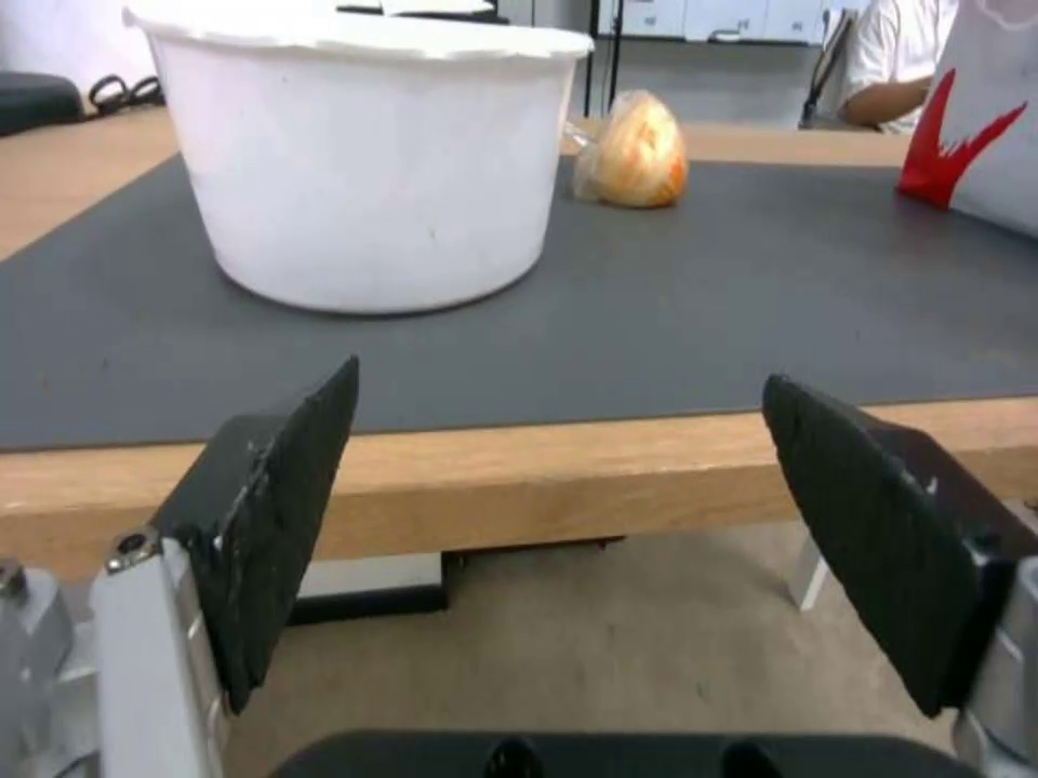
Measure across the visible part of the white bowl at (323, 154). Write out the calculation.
Actual span ≈ 18.2 cm
Opposite edges: (176, 135), (552, 184)
Span in the image = √((552 − 176)² + (184 − 135)²) = 379 px
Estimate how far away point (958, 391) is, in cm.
25.3
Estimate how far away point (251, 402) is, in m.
0.206
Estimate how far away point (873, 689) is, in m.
1.090
